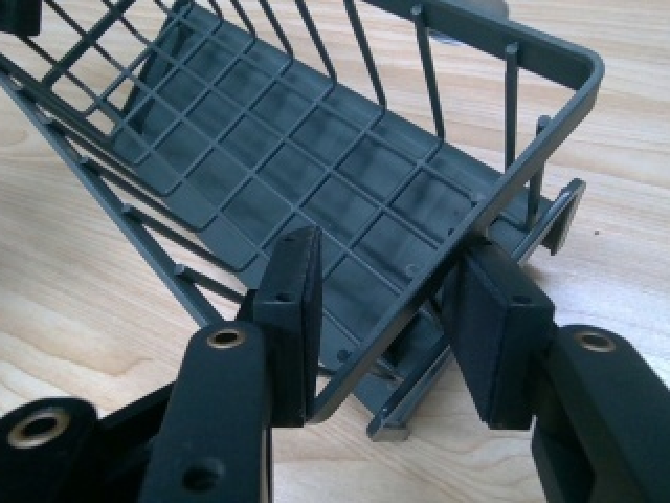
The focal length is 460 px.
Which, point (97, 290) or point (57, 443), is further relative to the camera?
point (97, 290)

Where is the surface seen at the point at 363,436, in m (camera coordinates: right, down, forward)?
(0.011, 0.070, 0.172)

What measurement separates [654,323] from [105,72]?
0.36 m

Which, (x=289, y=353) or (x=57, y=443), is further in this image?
(x=289, y=353)

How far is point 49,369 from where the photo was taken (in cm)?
22.0

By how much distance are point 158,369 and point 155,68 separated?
176 millimetres

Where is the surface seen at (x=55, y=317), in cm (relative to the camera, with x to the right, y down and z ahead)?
(-14.2, 3.4, 23.4)

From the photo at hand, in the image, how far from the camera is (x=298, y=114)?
0.23 meters

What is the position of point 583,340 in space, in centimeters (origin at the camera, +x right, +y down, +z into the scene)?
(3.8, 1.4, 6.9)

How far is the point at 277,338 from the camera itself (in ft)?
0.25

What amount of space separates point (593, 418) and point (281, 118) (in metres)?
0.20

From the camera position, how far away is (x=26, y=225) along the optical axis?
272mm

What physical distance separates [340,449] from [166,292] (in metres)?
0.11

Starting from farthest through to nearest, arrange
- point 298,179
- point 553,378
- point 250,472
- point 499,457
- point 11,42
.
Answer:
point 11,42
point 298,179
point 499,457
point 553,378
point 250,472

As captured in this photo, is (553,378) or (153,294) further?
(153,294)

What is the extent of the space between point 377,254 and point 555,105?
0.408 ft

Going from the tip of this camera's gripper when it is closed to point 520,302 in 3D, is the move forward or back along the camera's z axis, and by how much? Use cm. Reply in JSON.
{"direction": "back", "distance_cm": 4.0}

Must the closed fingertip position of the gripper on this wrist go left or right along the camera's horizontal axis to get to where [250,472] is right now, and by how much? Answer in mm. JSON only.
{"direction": "left", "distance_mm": 21}

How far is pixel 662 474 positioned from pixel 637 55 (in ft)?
0.81

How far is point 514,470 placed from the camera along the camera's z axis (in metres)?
0.15

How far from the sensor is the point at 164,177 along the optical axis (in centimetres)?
24.4

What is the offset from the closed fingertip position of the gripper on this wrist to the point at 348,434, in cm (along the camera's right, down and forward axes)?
(-0.6, 6.3, 6.1)

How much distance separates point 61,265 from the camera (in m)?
0.25

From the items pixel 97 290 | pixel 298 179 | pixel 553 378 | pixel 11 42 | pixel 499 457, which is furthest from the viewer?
pixel 11 42

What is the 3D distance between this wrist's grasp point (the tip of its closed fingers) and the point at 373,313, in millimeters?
63

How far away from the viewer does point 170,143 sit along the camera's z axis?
248mm

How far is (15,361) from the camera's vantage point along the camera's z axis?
0.23m
